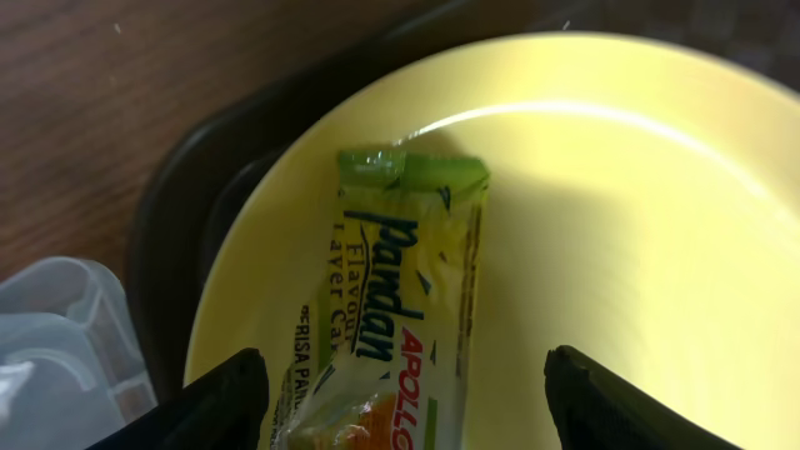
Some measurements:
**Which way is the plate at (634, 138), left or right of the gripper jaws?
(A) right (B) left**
A

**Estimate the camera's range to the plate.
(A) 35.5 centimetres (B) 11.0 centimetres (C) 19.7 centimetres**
B

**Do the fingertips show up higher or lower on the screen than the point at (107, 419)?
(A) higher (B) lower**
A

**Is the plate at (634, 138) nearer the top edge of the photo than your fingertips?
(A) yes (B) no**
A

